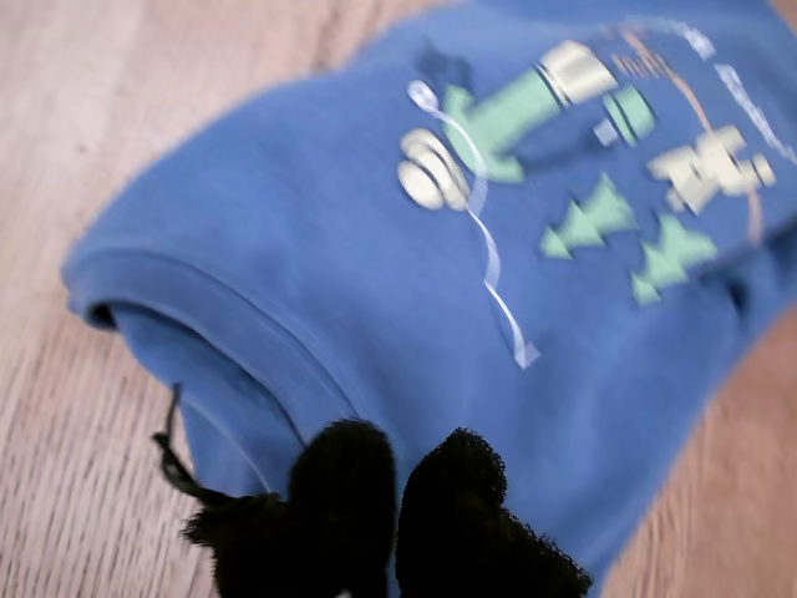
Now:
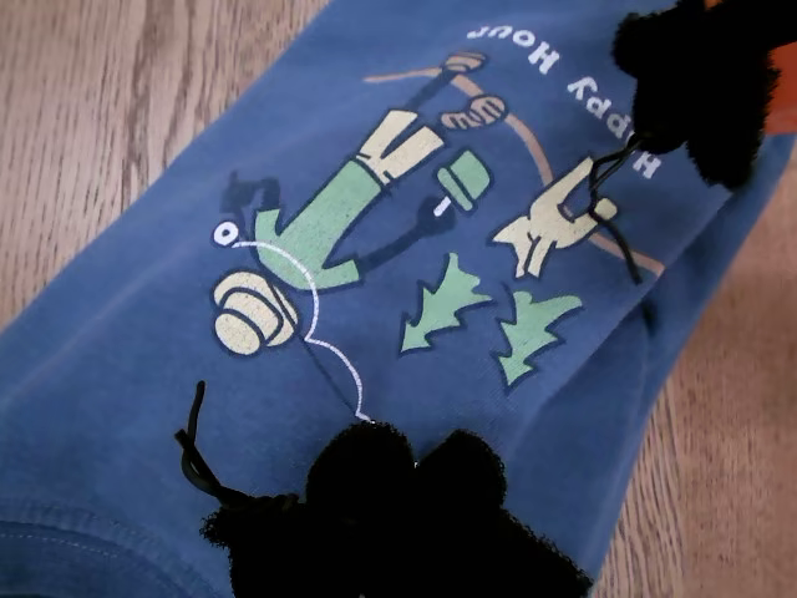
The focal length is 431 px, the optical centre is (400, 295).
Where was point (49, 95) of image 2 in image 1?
out of view
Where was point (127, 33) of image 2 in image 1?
out of view
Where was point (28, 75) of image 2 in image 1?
out of view
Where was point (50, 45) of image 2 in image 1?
out of view
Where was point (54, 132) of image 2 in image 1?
out of view
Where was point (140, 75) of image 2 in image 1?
out of view
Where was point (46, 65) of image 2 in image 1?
out of view
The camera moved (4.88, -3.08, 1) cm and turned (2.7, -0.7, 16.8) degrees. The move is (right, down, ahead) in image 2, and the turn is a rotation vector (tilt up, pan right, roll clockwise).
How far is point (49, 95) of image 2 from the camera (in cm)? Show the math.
Same point in image 1: out of view, so can't triangulate
Estimated depth ≈ 15.3 cm
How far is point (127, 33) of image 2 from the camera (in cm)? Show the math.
Same point in image 1: out of view, so can't triangulate
Estimated depth ≈ 16.3 cm
